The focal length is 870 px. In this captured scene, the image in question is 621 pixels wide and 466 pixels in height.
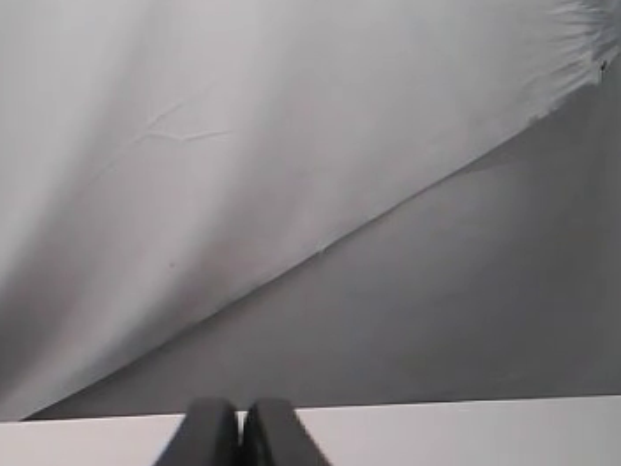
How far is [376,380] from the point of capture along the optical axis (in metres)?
1.037

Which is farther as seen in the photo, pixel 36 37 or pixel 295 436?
pixel 36 37

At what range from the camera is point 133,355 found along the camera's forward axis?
42.43 inches

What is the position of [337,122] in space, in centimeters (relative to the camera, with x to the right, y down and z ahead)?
(2.9, -11.8, 94.6)

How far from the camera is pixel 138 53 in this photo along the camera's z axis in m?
0.968

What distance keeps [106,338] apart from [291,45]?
431 millimetres

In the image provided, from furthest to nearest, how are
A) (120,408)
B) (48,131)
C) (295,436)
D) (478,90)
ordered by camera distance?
(120,408) > (48,131) > (478,90) > (295,436)

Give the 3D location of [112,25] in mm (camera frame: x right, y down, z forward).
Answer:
(-219, -229, 955)

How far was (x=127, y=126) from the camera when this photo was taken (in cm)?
99.5

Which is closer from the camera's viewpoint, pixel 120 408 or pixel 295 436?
pixel 295 436

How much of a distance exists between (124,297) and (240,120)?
269mm

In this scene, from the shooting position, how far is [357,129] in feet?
3.100

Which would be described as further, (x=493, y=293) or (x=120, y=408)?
(x=120, y=408)

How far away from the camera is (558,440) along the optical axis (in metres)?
0.625

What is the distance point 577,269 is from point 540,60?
0.227m

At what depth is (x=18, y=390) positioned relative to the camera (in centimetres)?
114.1

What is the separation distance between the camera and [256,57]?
0.940 metres

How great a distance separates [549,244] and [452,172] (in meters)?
0.128

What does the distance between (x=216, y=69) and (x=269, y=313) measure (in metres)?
0.292

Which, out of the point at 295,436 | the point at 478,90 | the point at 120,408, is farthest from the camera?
the point at 120,408

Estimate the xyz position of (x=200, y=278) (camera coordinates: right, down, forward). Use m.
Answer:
(-0.132, 0.054, 1.032)

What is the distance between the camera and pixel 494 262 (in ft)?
3.169

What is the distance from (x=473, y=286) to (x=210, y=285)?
0.303m
